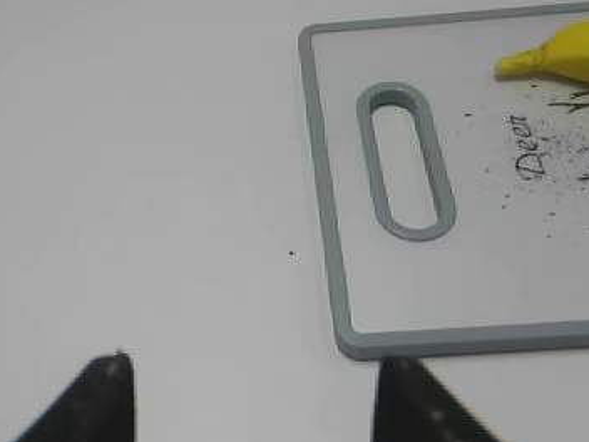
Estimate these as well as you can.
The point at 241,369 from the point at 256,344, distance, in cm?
1.4 centimetres.
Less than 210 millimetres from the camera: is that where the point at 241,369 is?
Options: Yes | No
No
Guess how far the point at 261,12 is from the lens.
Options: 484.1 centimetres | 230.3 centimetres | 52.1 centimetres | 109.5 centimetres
52.1 centimetres
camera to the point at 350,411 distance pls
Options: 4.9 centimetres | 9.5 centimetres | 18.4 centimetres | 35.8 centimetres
35.8 centimetres
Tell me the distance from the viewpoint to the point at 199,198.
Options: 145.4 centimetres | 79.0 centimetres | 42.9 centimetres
42.9 centimetres
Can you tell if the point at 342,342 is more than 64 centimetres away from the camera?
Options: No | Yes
No
